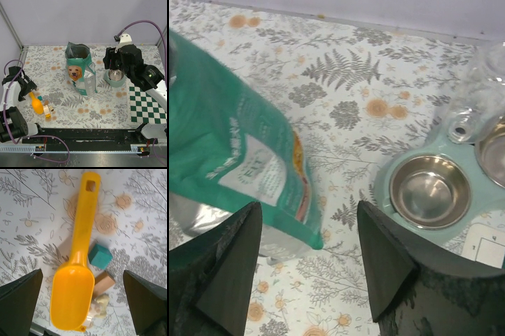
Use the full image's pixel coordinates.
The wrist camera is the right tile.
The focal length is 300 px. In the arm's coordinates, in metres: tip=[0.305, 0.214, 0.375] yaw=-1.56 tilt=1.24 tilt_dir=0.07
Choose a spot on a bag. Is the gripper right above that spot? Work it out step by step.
Bag: at (220, 151)
Where the gripper would land: (345, 261)
Offset right in the picture ≈ -0.071 m
Offset up in the picture ≈ 0.055 m
Picture right, in the arm's axes = (cos(yaw), sin(yaw)) = (cos(-1.56), sin(-1.56)) = (0.011, -1.000)
Picture up, in the arm's axes = (-sin(yaw), cos(yaw)) = (1.000, 0.011)
Move = offset right × picture right + offset up × picture up = -0.071 × (0.011, -1.000) + 0.055 × (1.000, 0.011) = (0.054, 0.072) m
New position = tip + move = (0.305, 0.214) + (0.054, 0.072) = (0.359, 0.286) m
Length of the move = √(0.054² + 0.072²) = 0.090 m
Lined up (within 0.02 m)? 0.090 ≥ 0.02, so no
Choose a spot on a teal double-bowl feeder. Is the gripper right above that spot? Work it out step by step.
Teal double-bowl feeder: at (469, 157)
Where the gripper would land: (345, 261)
Offset right in the picture ≈ 0.198 m
Offset up in the picture ≈ 0.147 m
Picture right, in the arm's axes = (cos(yaw), sin(yaw)) = (cos(-1.56), sin(-1.56)) = (0.011, -1.000)
Picture up, in the arm's axes = (-sin(yaw), cos(yaw)) = (1.000, 0.011)
Move = offset right × picture right + offset up × picture up = 0.198 × (0.011, -1.000) + 0.147 × (1.000, 0.011) = (0.149, -0.196) m
New position = tip + move = (0.305, 0.214) + (0.149, -0.196) = (0.454, 0.018) m
Length of the move = √(0.149² + (-0.196)²) = 0.246 m
Lined up (within 0.02 m)? 0.246 ≥ 0.02, so no
